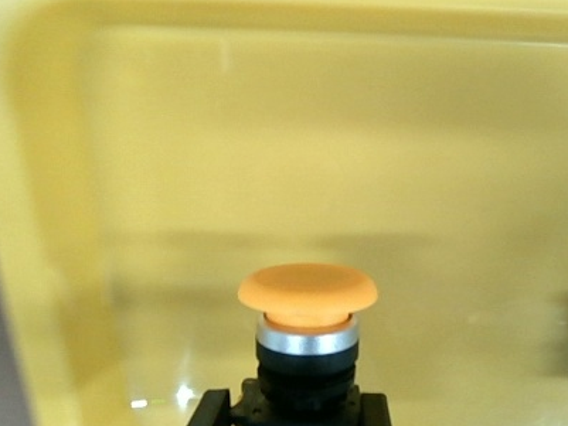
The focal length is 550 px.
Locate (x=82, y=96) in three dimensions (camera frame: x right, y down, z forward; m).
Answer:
(-0.064, -0.037, 0.182)

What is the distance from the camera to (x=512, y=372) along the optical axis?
23.2 cm

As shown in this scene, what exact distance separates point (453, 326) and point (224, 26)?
0.146 metres

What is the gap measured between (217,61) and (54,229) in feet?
0.246

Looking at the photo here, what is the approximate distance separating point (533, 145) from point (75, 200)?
16.0cm

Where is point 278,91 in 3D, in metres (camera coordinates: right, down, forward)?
(-0.002, -0.040, 0.183)

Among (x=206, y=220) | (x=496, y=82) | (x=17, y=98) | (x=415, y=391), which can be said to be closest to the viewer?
(x=17, y=98)

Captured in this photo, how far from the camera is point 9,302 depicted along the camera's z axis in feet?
0.596

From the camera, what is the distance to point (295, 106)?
0.607ft

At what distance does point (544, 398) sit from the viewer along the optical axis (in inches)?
9.38

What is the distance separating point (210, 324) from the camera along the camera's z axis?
22.0 centimetres

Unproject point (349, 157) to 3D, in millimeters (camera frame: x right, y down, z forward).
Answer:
(23, -19, 192)

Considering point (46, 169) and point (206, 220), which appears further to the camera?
point (206, 220)

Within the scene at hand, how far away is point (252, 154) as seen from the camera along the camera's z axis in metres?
0.192

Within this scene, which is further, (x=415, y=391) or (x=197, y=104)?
(x=415, y=391)

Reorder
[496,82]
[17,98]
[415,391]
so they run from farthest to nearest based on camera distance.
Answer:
1. [415,391]
2. [496,82]
3. [17,98]

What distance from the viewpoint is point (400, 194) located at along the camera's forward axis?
198mm

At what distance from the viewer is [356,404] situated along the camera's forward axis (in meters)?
0.144

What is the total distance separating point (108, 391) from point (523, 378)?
176mm

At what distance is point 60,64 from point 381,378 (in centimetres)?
17.0

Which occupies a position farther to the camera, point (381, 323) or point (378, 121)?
point (381, 323)

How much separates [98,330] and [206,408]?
80 millimetres

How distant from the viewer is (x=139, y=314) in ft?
0.713
